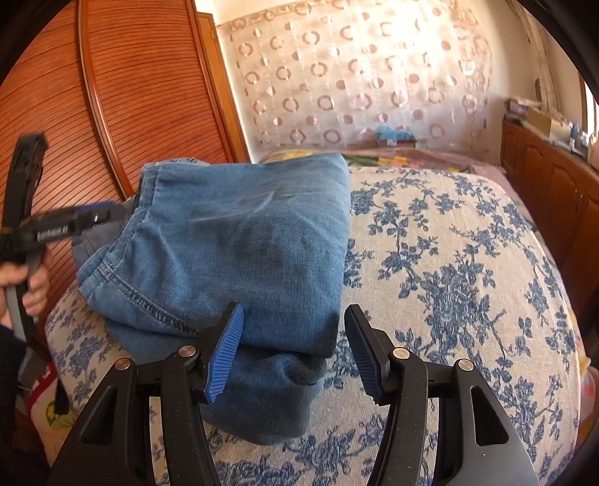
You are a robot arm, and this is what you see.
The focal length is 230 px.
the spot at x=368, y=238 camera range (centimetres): 21
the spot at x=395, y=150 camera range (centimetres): 114
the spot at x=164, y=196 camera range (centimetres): 23
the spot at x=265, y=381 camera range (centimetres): 10
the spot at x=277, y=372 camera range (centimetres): 10
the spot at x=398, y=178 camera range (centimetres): 29
